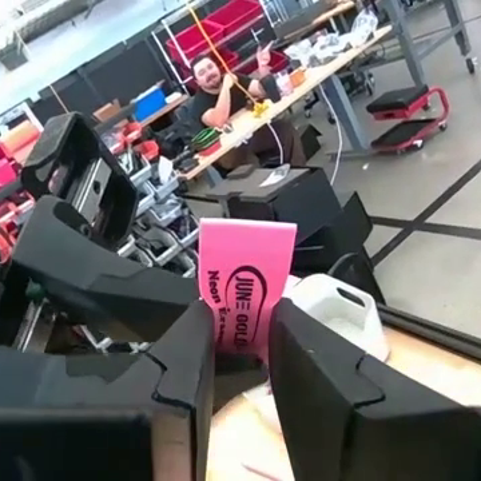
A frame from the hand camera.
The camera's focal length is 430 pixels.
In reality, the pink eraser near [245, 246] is 1.9 centimetres wide.
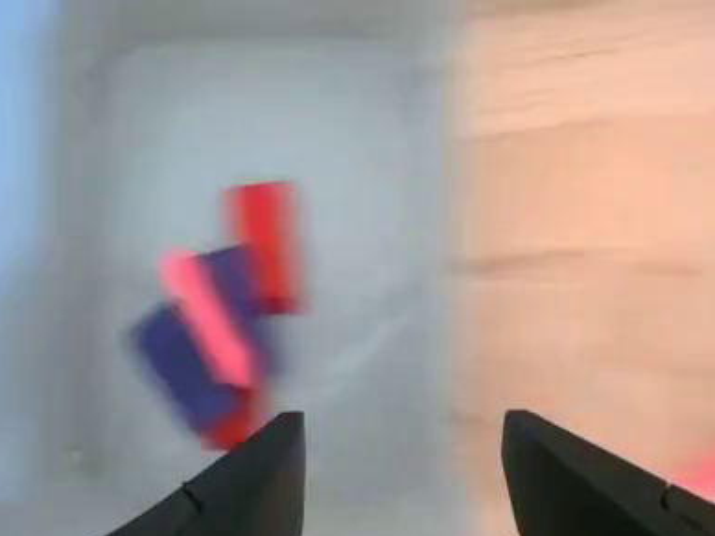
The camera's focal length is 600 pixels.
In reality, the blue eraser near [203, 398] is 1.8 centimetres wide.
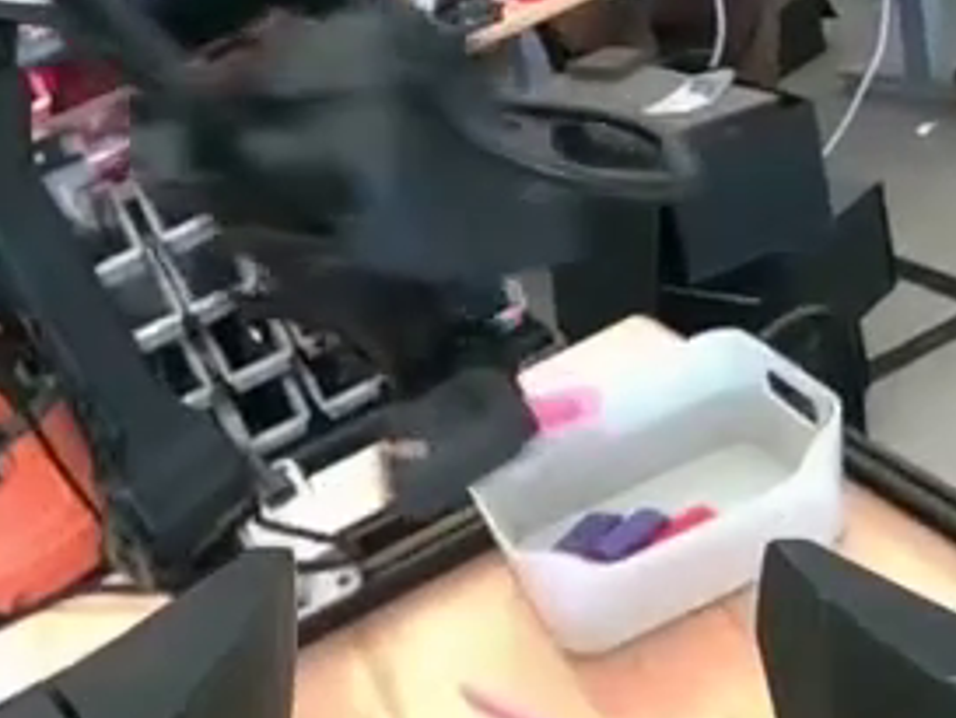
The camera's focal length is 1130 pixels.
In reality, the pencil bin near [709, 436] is 19.9 centimetres wide.
